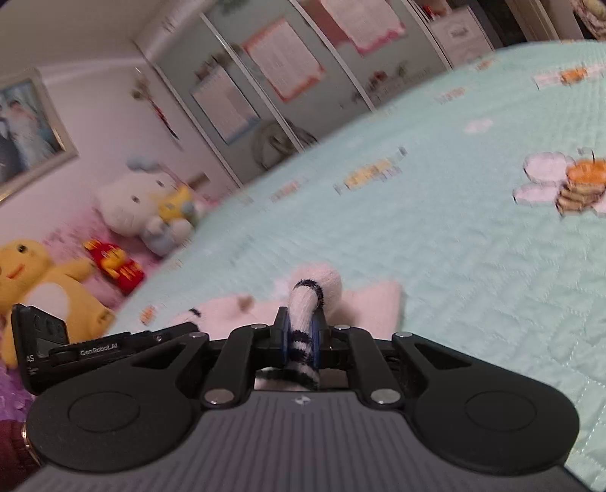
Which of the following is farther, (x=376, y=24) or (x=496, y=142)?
(x=376, y=24)

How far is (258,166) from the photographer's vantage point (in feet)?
8.042

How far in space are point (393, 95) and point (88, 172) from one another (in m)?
2.188

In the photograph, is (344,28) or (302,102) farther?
(302,102)

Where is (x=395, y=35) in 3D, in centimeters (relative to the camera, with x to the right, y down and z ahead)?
(65.3, -151.8, 151.9)

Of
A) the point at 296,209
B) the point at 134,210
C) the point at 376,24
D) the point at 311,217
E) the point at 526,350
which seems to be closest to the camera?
the point at 526,350

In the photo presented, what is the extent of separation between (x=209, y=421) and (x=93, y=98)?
8.003ft

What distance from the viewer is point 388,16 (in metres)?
1.437

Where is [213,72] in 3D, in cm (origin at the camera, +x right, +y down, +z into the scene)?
(-79.4, -152.4, 201.7)

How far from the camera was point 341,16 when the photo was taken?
153.3 centimetres

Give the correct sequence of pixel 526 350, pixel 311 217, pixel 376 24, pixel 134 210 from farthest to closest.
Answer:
pixel 376 24, pixel 134 210, pixel 311 217, pixel 526 350

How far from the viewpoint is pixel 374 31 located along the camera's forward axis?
60.71 inches

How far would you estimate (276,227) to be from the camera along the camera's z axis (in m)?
0.500

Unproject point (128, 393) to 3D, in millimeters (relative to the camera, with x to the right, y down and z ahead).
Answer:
(-42, 35, 51)

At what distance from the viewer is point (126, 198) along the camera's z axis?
4.033ft

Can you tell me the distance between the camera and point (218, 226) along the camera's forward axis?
3.236 ft

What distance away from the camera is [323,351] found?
9.0cm

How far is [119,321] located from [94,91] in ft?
6.296

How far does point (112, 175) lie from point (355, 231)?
1881 mm

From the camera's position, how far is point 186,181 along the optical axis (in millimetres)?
2080

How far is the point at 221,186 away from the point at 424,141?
7.441 feet

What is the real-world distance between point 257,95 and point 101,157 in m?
1.327

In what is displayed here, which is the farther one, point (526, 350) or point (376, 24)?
point (376, 24)
